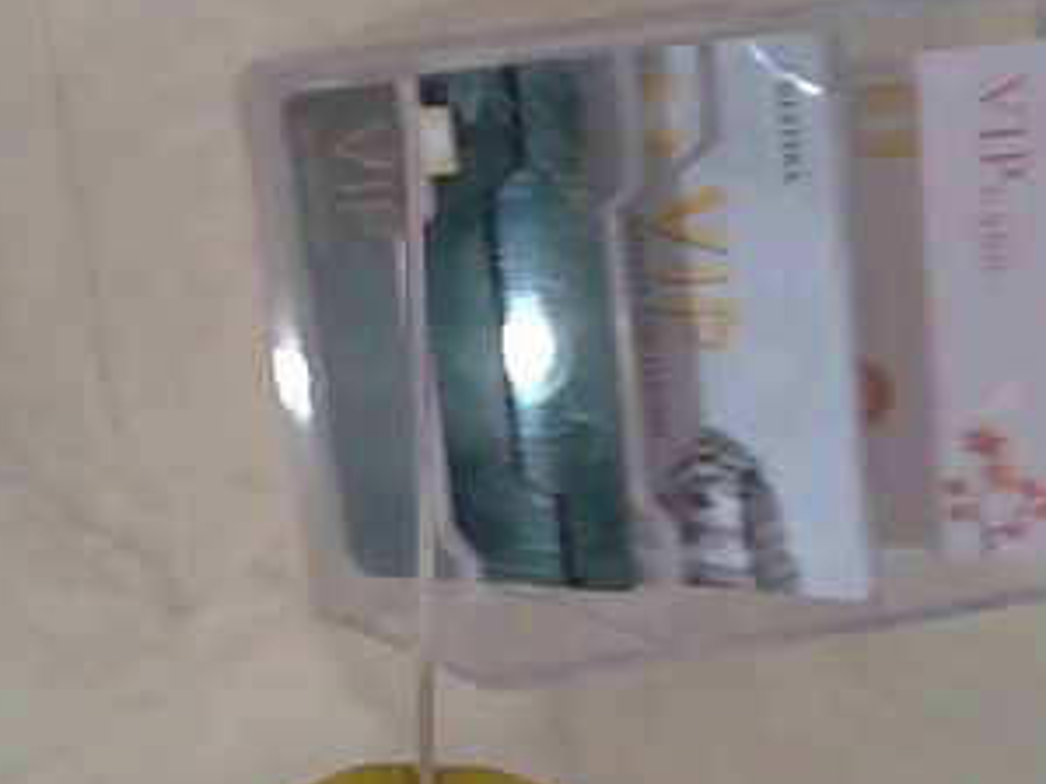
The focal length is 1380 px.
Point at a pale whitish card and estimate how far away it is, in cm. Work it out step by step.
Position in the image: (743, 288)
Endpoints: (726, 44), (762, 585)
Size in the image = sqrt((762 - 726)^2 + (585 - 44)^2) = 542 px
Physical size ≈ 9.1 cm
Depth = focal length * physical size / size in the image = 1380 * 9.1 / 542 = 23.2 cm
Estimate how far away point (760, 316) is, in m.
0.224
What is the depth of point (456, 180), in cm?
22.4
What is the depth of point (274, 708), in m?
0.264
